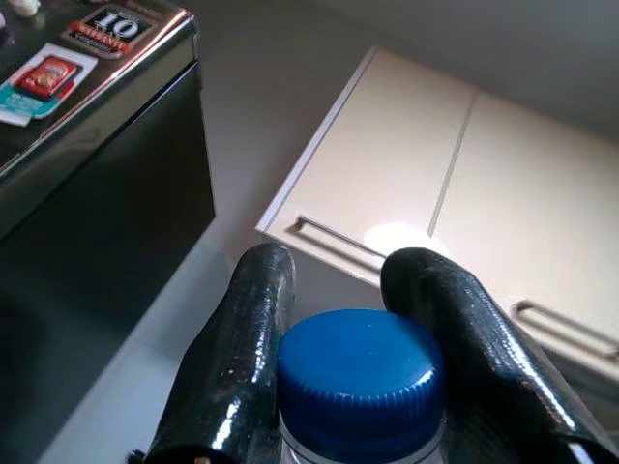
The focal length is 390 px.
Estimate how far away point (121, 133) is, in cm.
51.5
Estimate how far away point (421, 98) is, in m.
0.95
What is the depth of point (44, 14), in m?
0.48
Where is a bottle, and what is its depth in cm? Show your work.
Position in the image: (360, 381)
Opposite edges: (279, 386), (443, 386)
Size in the image = 443 − 279 = 164 px
True size ≈ 2.6 cm
Depth = focal length × true size ÷ size in the image = 390 × 2.6 ÷ 164 = 6.2 cm
